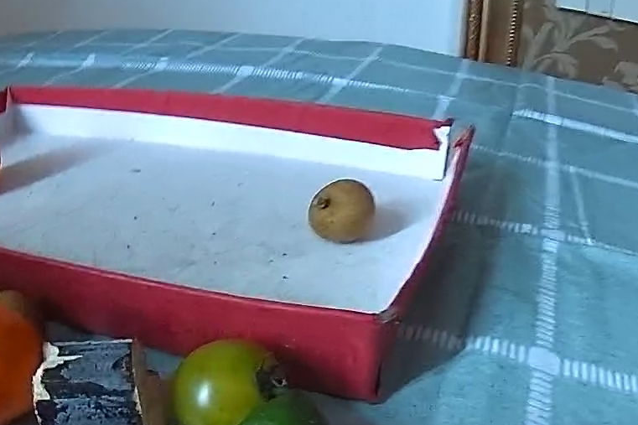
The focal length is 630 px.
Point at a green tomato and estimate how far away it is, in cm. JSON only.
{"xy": [224, 377], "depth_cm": 17.1}
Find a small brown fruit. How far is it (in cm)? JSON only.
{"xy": [340, 215], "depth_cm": 27.4}
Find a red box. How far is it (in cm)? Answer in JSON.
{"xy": [98, 222], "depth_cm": 29.9}
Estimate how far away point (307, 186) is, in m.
0.33
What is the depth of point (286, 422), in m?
0.16
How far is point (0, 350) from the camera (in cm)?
16.5
